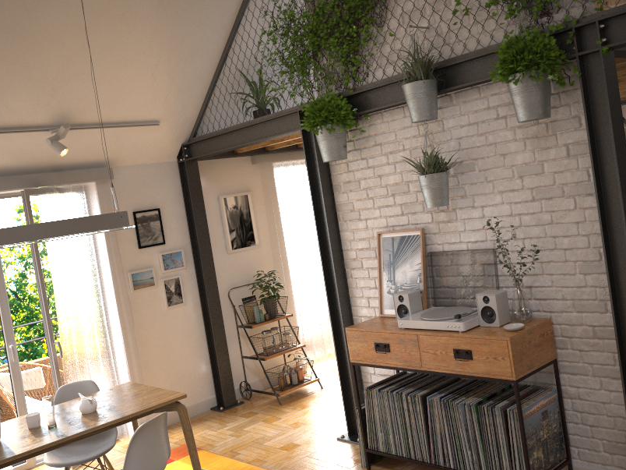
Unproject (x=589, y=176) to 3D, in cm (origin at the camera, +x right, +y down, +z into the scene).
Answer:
(146, -31, 360)

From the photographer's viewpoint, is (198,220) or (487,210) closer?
(487,210)

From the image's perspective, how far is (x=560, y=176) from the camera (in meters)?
3.72

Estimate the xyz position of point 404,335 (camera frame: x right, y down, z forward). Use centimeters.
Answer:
(55, 60, 415)

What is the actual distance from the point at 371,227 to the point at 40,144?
2710 mm

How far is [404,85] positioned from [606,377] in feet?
6.58

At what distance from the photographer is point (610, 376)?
369cm

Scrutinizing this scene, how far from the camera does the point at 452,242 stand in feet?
14.3

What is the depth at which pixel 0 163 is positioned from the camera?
5422 millimetres

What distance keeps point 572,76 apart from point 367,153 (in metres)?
1.59

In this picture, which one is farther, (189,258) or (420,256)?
(189,258)

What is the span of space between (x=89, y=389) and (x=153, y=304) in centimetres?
149

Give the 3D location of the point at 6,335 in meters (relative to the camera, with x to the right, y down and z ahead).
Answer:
(-2.48, 0.81, 5.71)

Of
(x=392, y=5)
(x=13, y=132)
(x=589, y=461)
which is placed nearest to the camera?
(x=589, y=461)

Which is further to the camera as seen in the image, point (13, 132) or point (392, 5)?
point (13, 132)

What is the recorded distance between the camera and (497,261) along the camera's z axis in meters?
3.95

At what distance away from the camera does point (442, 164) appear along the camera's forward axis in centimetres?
409

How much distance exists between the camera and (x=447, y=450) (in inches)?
160

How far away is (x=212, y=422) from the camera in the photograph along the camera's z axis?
6203mm

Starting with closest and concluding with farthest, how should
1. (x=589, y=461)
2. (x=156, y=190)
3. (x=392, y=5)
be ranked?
(x=589, y=461), (x=392, y=5), (x=156, y=190)

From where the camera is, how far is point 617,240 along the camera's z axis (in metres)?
3.50

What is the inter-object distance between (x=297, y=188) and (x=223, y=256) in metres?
1.18

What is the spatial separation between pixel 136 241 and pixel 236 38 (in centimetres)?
200
